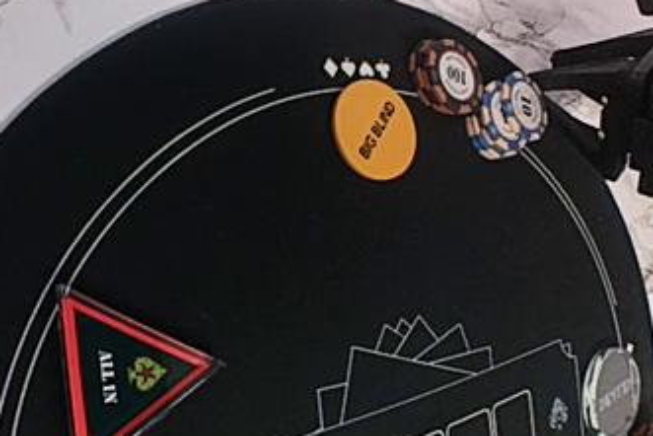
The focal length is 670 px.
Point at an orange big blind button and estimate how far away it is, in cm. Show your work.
Location: (373, 129)
Edge pixels: (374, 81), (374, 180)
Span in pixels = 180 - 81 = 99 px
True span ~ 4.8 cm
Depth = focal length * true span / span in pixels = 670 * 4.8 / 99 = 32.5 cm
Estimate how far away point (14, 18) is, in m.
0.240
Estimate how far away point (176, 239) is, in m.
0.255
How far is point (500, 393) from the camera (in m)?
0.328
